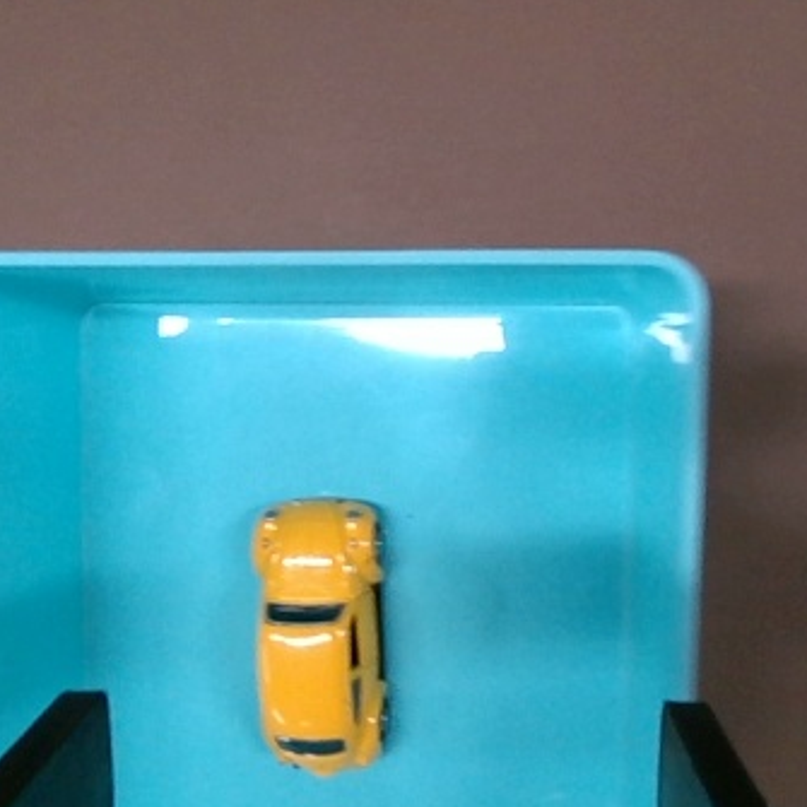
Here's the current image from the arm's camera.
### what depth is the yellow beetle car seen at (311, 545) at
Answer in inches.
The depth is 13.5 inches.

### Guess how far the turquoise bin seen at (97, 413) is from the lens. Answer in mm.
That's 377 millimeters.

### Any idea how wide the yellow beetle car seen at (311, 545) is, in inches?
Roughly 1.8 inches.

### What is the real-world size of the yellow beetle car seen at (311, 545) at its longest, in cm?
Around 10.3 centimeters, longest side.

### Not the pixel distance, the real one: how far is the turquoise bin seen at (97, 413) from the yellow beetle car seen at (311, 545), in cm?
About 10.9 centimeters.

